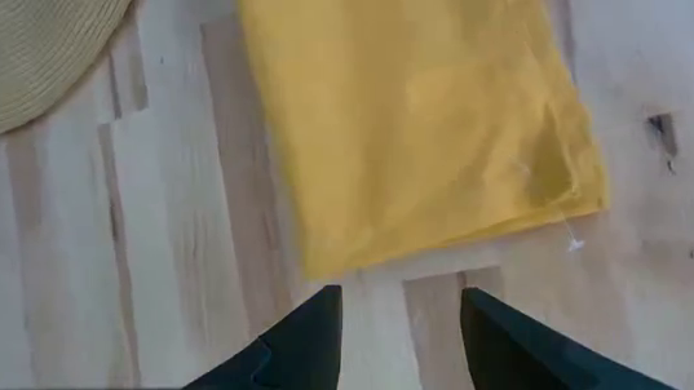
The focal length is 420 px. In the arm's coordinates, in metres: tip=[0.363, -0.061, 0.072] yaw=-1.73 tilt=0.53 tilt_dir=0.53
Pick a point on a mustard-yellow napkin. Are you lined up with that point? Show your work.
Mustard-yellow napkin: pixel (429, 118)
Spot straight below the gripper: (454, 282)
Gap right in the picture ≈ -0.007 m
Gap up in the picture ≈ 0.072 m
Picture right, in the arm's axes = (cos(yaw), sin(yaw)) = (cos(-1.73), sin(-1.73)) = (-0.159, -0.987)
Picture up, in the arm's axes = (-sin(yaw), cos(yaw)) = (0.987, -0.159)
Move = gap right × picture right + gap up × picture up = -0.007 × (-0.159, -0.987) + 0.072 × (0.987, -0.159) = (0.072, -0.005) m
Goal = tip + move = (0.363, -0.061) + (0.072, -0.005) = (0.435, -0.066) m
Length of the move = √(0.072² + (-0.005)²) = 0.072 m
Lined up (within 0.02 m)? 0.072 ≥ 0.02, so no
